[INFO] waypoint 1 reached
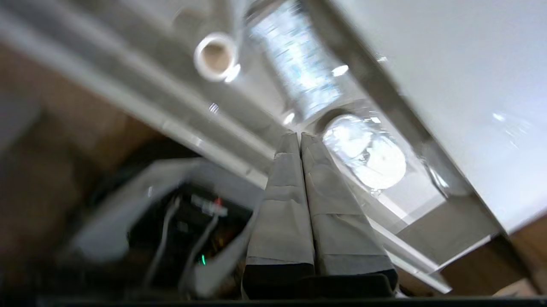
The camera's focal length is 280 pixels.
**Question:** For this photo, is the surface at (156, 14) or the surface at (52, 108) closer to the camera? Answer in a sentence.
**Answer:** Between the surface at (156, 14) and the surface at (52, 108), the one closer to the camera is the surface at (156, 14).

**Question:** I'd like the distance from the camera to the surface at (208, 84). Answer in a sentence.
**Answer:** The surface at (208, 84) lies at roughly 48.8 cm from the camera.

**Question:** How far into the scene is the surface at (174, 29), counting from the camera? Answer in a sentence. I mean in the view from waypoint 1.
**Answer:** Along the camera's viewing axis, the surface at (174, 29) is 43.9 cm out.

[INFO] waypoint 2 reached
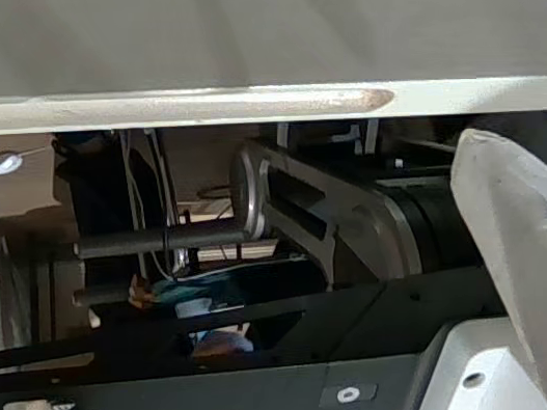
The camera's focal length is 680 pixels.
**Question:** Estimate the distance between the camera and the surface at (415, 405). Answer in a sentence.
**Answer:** The z-distance from the camera to the surface at (415, 405) is 37.9 cm.

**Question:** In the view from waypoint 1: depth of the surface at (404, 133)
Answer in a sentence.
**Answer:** Looking through the camera, the surface at (404, 133) is about 69.3 cm away.

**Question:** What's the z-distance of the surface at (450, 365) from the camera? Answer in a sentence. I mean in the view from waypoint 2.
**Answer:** The distance between the lens and the surface at (450, 365) is 35.7 cm.

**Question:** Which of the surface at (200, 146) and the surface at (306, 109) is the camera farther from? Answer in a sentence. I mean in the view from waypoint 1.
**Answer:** Checking the surface at (200, 146) against the surface at (306, 109), the farther from the camera turns out to be the surface at (306, 109).

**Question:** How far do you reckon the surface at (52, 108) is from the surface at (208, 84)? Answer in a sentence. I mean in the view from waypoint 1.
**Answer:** distance from the surface at (52, 108) to the surface at (208, 84) is roughly 63.0 cm

